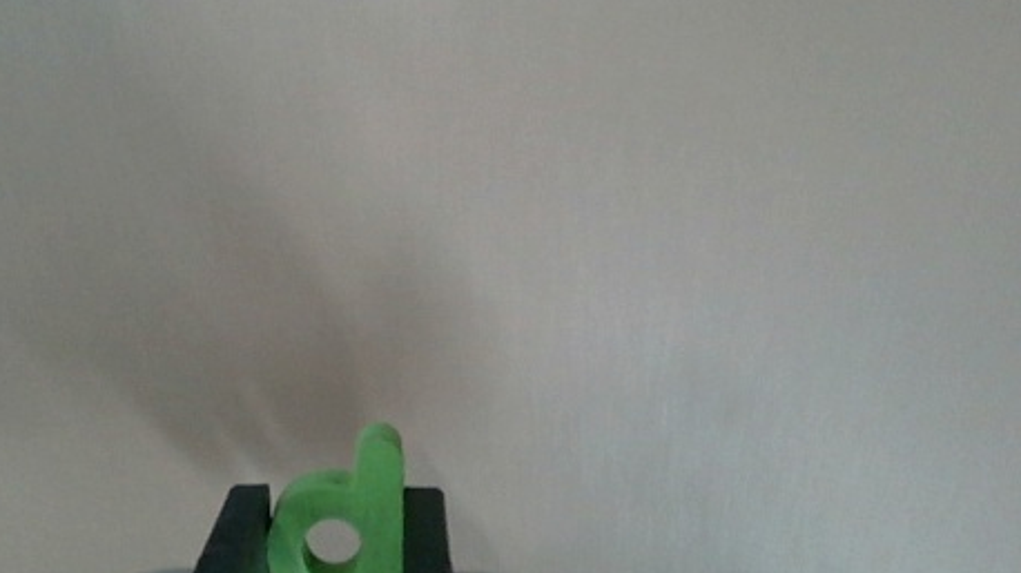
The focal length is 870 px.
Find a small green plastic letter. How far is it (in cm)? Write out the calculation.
Location: (364, 496)
Endpoints: (275, 518), (402, 518)
Size in the image = 402 - 275 = 127 px
Actual size ≈ 2.2 cm
Distance = focal length * actual size / size in the image = 870 * 2.2 / 127 = 15.1 cm
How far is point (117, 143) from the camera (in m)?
0.18
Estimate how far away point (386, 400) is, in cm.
18.8
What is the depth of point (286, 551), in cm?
14.5
